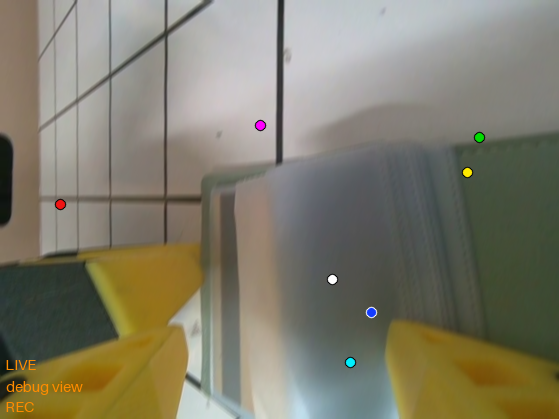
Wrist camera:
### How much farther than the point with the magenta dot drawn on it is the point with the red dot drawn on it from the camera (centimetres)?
26.5

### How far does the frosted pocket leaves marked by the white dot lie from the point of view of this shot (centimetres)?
9.4

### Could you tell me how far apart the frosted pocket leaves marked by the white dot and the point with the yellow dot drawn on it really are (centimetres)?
4.4

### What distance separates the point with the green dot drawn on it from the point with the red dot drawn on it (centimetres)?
45.0

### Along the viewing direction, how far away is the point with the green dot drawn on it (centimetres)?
8.6

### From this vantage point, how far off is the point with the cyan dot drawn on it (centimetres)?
9.3

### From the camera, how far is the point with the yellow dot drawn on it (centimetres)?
8.7

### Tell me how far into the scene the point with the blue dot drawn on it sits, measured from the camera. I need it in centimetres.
9.1

